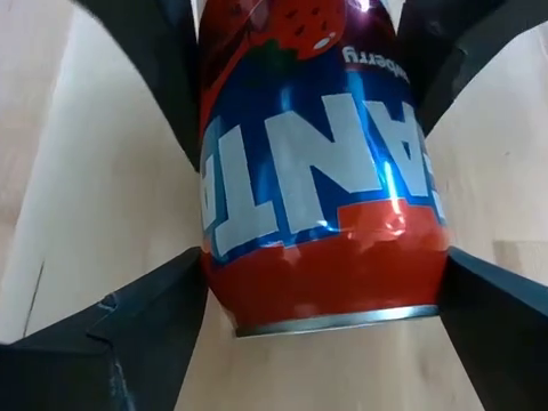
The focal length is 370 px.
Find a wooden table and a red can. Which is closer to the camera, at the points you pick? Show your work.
Wooden table: at (22, 171), depth ≈ 13.5 cm
Red can: at (323, 194), depth ≈ 7.7 cm
Compare the depths: 7.7 < 13.5
Answer: red can
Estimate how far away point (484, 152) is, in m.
0.161
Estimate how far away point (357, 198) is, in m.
0.077
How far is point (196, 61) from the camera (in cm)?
10.5
